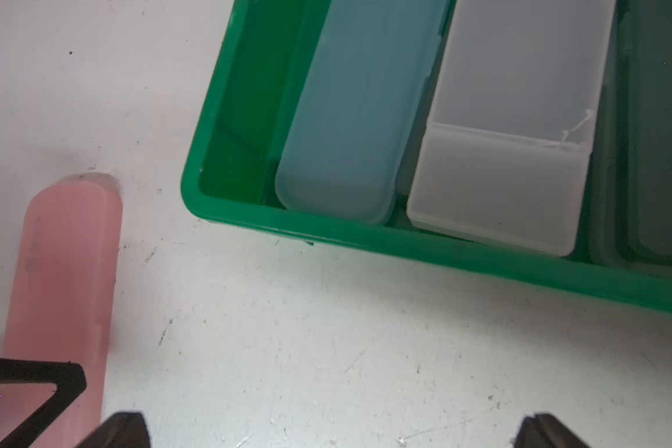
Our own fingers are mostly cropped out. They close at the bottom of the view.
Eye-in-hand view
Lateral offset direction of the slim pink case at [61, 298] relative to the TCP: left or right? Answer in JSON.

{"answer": "left"}

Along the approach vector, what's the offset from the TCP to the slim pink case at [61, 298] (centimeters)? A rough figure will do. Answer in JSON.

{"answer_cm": 16}

